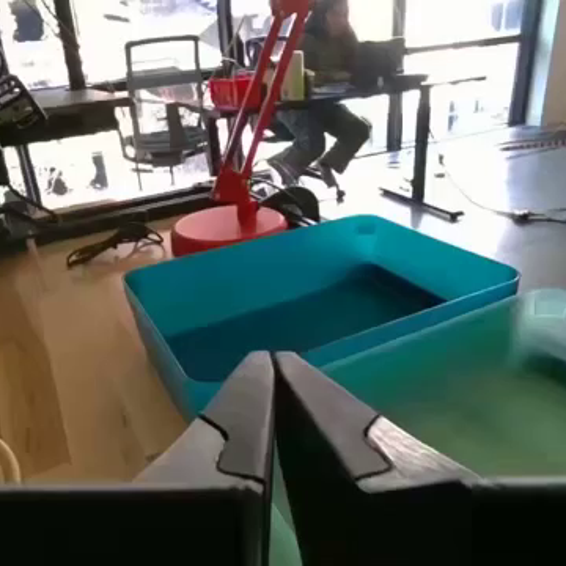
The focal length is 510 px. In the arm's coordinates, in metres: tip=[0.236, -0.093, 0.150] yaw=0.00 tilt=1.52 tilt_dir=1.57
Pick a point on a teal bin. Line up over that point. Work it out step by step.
Teal bin: at (551, 387)
Spot straight below the gripper: below the image
Offset right in the image: about 0.191 m
Offset up in the image: about 0.193 m
Image right, in the arm's axes = (cos(yaw), sin(yaw)) = (cos(0.00), sin(0.00)) = (1.000, 0.000)
Image up, in the arm's axes = (-sin(yaw), cos(yaw)) = (0.000, 1.000)
Move = offset right * image right + offset up * image up = 0.191 * (1.000, 0.000) + 0.193 * (0.000, 1.000) = (0.191, 0.193) m
New position = tip + move = (0.236, -0.093) + (0.191, 0.193) = (0.427, 0.100) m
Distance to move = sqrt(0.191^2 + 0.193^2) = 0.272 m
Lined up to begin with (within 0.02 m)? 0.272 >= 0.02, so no
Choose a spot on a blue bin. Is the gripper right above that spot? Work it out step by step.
Blue bin: at (316, 291)
Spot straight below the gripper: below the image
Offset right in the image: about 0.061 m
Offset up in the image: about 0.368 m
Image right, in the arm's axes = (cos(yaw), sin(yaw)) = (cos(0.00), sin(0.00)) = (1.000, 0.000)
Image up, in the arm's axes = (-sin(yaw), cos(yaw)) = (0.000, 1.000)
Move = offset right * image right + offset up * image up = 0.061 * (1.000, 0.000) + 0.368 * (0.000, 1.000) = (0.061, 0.368) m
New position = tip + move = (0.236, -0.093) + (0.061, 0.368) = (0.297, 0.275) m
Distance to move = sqrt(0.061^2 + 0.368^2) = 0.373 m
Lined up (within 0.02 m)? 0.373 >= 0.02, so no
